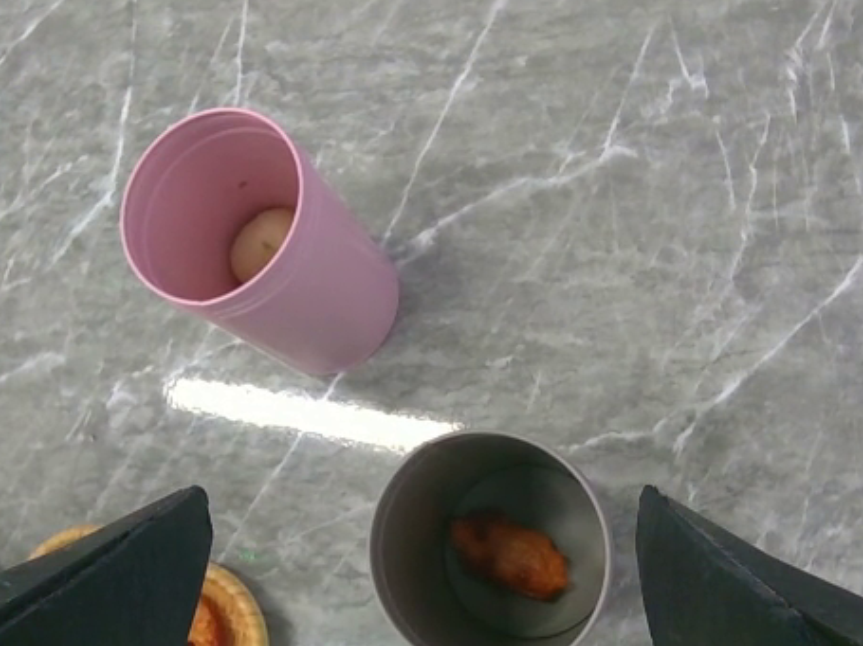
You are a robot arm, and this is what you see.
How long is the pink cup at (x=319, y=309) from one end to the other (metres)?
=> about 0.179m
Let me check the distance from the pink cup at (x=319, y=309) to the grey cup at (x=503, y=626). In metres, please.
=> about 0.216m
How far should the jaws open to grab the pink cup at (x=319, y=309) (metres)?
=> about 0.096m
